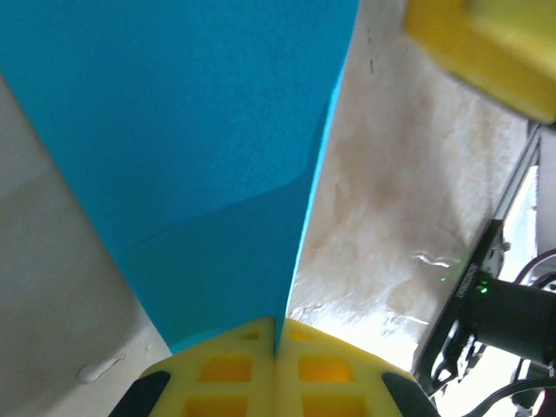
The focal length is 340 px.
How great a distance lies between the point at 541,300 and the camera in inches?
11.04

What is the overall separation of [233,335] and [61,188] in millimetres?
54

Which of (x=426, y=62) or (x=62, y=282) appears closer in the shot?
(x=62, y=282)

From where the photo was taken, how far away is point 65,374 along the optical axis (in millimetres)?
86

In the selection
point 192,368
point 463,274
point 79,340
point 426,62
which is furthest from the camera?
point 463,274

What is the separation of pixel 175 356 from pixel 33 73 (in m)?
0.067

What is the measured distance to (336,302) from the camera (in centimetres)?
17.0

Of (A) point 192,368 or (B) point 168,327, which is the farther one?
(B) point 168,327

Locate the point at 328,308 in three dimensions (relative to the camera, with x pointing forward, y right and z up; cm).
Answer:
(16.7, 2.8, -4.8)

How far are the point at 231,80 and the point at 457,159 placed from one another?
238 millimetres

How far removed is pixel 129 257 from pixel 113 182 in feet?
0.070

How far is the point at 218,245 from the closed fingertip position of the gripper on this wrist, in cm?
2.9

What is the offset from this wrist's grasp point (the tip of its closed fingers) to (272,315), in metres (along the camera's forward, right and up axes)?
(0.004, -0.001, 0.004)

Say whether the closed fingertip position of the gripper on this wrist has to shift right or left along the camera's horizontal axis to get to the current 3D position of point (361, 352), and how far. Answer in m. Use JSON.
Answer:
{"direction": "right", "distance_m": 0.018}

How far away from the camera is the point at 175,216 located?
0.298ft

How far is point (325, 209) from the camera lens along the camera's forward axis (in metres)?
0.154

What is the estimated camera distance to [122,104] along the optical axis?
0.080 m

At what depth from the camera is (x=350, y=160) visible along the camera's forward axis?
162 mm

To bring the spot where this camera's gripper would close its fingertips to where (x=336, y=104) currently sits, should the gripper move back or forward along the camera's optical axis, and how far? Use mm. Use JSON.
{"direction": "forward", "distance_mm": 55}

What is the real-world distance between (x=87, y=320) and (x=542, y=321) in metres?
0.327

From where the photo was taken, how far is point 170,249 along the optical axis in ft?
0.307

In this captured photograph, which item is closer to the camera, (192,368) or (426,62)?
(192,368)

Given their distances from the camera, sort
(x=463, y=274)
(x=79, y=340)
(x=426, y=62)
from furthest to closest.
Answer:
(x=463, y=274)
(x=426, y=62)
(x=79, y=340)

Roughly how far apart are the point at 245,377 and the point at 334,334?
0.364 feet

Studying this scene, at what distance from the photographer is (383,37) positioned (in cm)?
16.8

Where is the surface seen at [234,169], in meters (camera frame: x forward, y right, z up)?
(0.089, -0.010, 0.011)

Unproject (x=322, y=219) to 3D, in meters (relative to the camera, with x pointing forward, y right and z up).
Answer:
(0.153, 0.023, -0.004)
